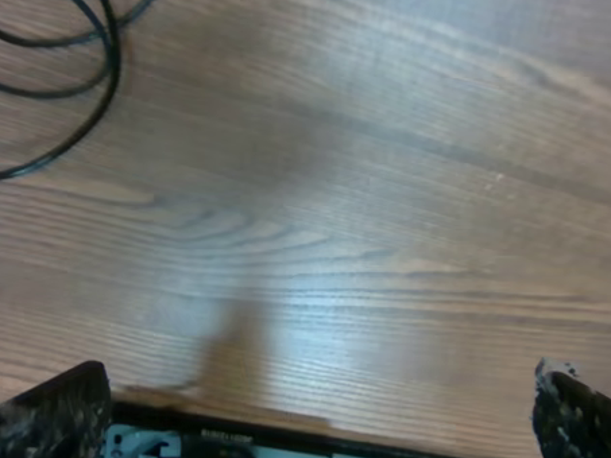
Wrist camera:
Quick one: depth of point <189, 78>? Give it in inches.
Close to 11.7 inches.
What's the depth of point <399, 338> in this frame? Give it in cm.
Point <399, 338> sits about 37.8 centimeters away.
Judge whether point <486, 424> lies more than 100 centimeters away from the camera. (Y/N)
N
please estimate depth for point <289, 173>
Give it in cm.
Looks like 32.1 centimeters.
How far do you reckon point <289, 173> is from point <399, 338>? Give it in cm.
approx 17.6 centimeters
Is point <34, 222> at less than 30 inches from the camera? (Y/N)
Y
